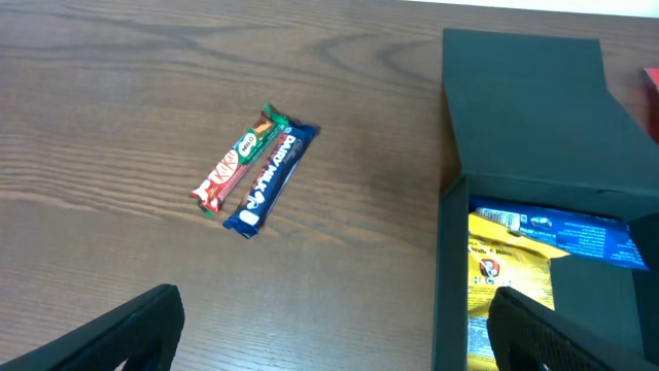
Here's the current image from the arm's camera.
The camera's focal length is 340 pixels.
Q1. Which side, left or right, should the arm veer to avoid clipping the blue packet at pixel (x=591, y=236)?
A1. left

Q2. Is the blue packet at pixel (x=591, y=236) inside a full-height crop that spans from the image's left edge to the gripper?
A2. no

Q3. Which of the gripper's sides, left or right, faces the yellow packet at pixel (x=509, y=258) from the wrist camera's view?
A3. right

